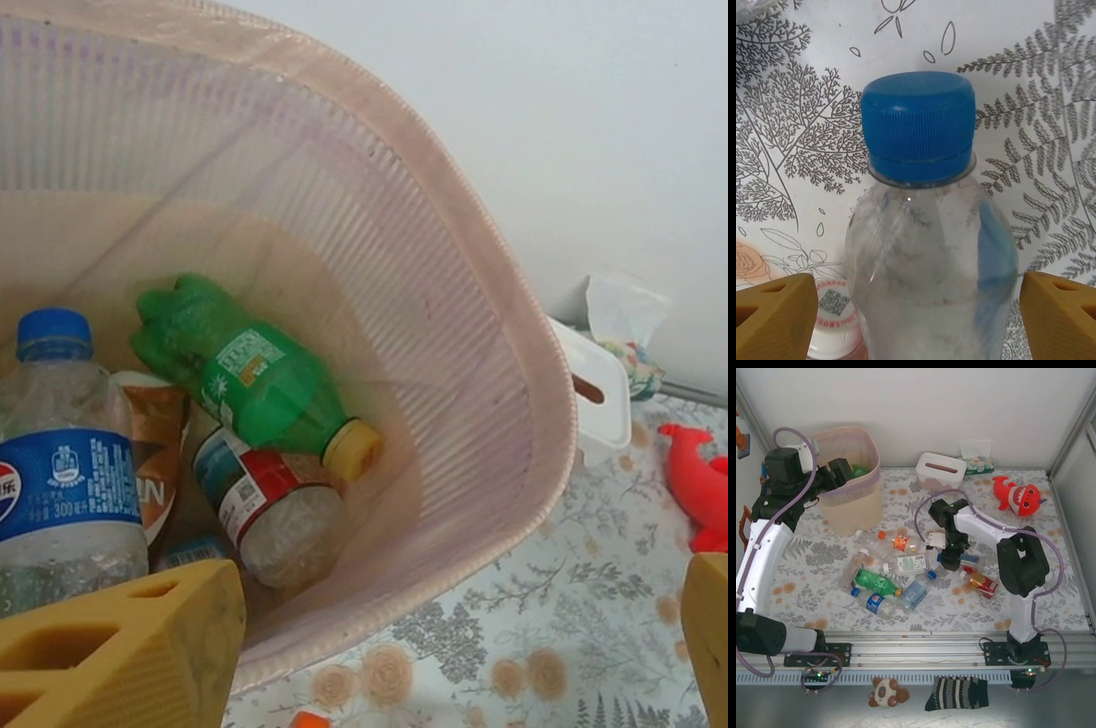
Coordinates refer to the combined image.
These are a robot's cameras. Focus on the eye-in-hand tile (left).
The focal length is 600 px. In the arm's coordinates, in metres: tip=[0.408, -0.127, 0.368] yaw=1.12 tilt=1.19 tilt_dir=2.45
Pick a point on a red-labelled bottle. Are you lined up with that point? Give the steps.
Red-labelled bottle: at (267, 509)
Spot straight below the gripper: (329, 665)
Offset right in the picture ≈ 0.010 m (measured in the arm's xy plane; from this camera angle, the point appears left of the landing spot)
Offset up in the picture ≈ 0.110 m
Picture right, in the arm's axes = (cos(yaw), sin(yaw)) = (cos(1.12), sin(1.12)) = (0.436, 0.900)
Picture up, in the arm's axes = (-sin(yaw), cos(yaw)) = (-0.900, 0.436)
Move = offset right · picture right + offset up · picture up = 0.010 · (0.436, 0.900) + 0.110 · (-0.900, 0.436) = (-0.095, 0.057) m
Goal = tip + move = (0.408, -0.127) + (-0.095, 0.057) = (0.313, -0.070) m
Distance to move = √((-0.095)² + 0.057²) = 0.111 m
Lined up (within 0.02 m)? 0.111 ≥ 0.02, so no
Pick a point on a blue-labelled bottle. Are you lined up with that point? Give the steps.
Blue-labelled bottle: at (63, 472)
Spot straight below the gripper: (329, 665)
Offset right in the picture ≈ -0.082 m
Offset up in the picture ≈ 0.087 m
Picture right, in the arm's axes = (cos(yaw), sin(yaw)) = (cos(1.12), sin(1.12)) = (0.436, 0.900)
Picture up, in the arm's axes = (-sin(yaw), cos(yaw)) = (-0.900, 0.436)
Move = offset right · picture right + offset up · picture up = -0.082 · (0.436, 0.900) + 0.087 · (-0.900, 0.436) = (-0.114, -0.036) m
Goal = tip + move = (0.408, -0.127) + (-0.114, -0.036) = (0.294, -0.163) m
Distance to move = √((-0.114)² + (-0.036)²) = 0.120 m
Lined up (within 0.02 m)? 0.120 ≥ 0.02, so no
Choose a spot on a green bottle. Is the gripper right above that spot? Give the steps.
Green bottle: at (252, 381)
Spot straight below the gripper: (329, 665)
Offset right in the picture ≈ -0.019 m
Offset up in the picture ≈ 0.156 m
Picture right, in the arm's axes = (cos(yaw), sin(yaw)) = (cos(1.12), sin(1.12)) = (0.436, 0.900)
Picture up, in the arm's axes = (-sin(yaw), cos(yaw)) = (-0.900, 0.436)
Move = offset right · picture right + offset up · picture up = -0.019 · (0.436, 0.900) + 0.156 · (-0.900, 0.436) = (-0.149, 0.051) m
Goal = tip + move = (0.408, -0.127) + (-0.149, 0.051) = (0.259, -0.076) m
Distance to move = √((-0.149)² + 0.051²) = 0.157 m
Lined up (within 0.02 m)? 0.157 ≥ 0.02, so no
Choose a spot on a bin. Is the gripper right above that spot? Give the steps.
Bin: at (487, 350)
Spot straight below the gripper: (329, 665)
Offset right in the picture ≈ 0.064 m
Offset up in the picture ≈ 0.140 m
Picture right, in the arm's axes = (cos(yaw), sin(yaw)) = (cos(1.12), sin(1.12)) = (0.436, 0.900)
Picture up, in the arm's axes = (-sin(yaw), cos(yaw)) = (-0.900, 0.436)
Move = offset right · picture right + offset up · picture up = 0.064 · (0.436, 0.900) + 0.140 · (-0.900, 0.436) = (-0.098, 0.119) m
Goal = tip + move = (0.408, -0.127) + (-0.098, 0.119) = (0.310, -0.008) m
Distance to move = √((-0.098)² + 0.119²) = 0.154 m
Lined up (within 0.02 m)? 0.154 ≥ 0.02, so no
